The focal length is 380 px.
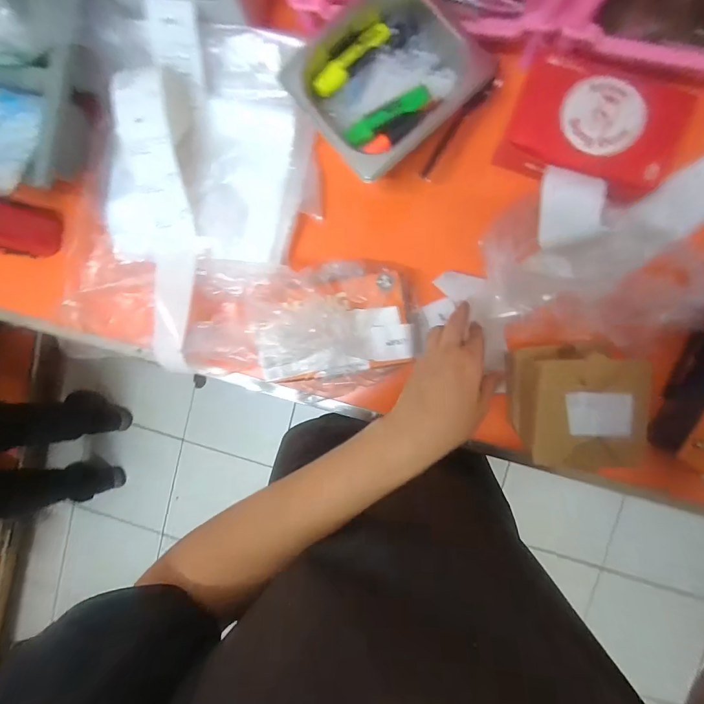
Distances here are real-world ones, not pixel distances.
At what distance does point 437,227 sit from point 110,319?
19.03 inches

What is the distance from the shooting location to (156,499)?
1.49 metres

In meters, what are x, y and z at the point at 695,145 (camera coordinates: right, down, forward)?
(0.378, -0.226, 0.415)

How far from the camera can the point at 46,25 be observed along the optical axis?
43.5cm

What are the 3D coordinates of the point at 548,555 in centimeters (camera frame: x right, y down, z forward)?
(66.0, 68.4, 127.0)

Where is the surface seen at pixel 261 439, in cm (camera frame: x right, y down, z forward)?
(-37.8, 36.7, 158.2)

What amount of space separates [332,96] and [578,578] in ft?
4.87

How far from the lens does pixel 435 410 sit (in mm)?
322

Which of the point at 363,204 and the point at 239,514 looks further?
the point at 363,204

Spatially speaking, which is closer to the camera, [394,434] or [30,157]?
[394,434]

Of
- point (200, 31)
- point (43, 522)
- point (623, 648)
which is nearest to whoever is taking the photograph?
point (200, 31)

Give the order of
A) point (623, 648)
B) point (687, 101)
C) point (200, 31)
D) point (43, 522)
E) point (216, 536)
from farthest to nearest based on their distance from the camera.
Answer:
point (43, 522) > point (623, 648) > point (200, 31) > point (687, 101) > point (216, 536)

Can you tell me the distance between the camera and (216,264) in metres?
0.49

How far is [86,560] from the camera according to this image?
1.41 m

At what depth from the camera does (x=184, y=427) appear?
4.797 ft

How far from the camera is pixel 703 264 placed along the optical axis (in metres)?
0.43

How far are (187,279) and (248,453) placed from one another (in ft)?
4.00

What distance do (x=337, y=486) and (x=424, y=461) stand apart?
77mm

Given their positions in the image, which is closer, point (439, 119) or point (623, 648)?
point (439, 119)

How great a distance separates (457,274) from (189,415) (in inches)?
50.52

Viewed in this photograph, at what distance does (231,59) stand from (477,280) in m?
0.41

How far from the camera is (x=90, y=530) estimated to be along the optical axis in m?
1.44

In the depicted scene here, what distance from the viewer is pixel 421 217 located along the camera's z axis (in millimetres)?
507
